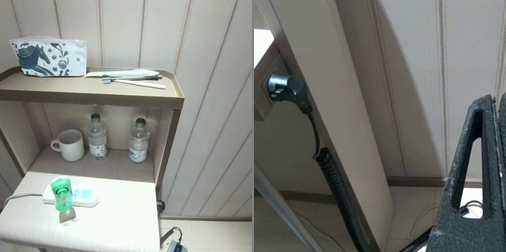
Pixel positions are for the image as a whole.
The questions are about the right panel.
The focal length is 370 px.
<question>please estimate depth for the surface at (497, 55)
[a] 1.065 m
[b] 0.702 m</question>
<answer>[b]</answer>
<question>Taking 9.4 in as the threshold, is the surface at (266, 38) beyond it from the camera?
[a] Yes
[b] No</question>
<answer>[a]</answer>
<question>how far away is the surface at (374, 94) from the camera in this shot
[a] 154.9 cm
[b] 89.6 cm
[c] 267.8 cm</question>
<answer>[b]</answer>
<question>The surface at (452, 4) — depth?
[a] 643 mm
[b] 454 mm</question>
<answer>[a]</answer>
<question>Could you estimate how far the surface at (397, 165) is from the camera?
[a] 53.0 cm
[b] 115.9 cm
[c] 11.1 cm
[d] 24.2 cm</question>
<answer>[b]</answer>
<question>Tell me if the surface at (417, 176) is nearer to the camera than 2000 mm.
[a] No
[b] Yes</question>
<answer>[b]</answer>
